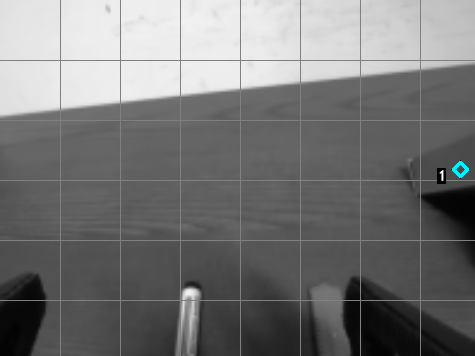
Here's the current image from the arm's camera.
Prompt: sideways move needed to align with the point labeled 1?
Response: Looks like 0.219m right.

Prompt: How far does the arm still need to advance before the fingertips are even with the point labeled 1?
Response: 0.164m along the approach axis.

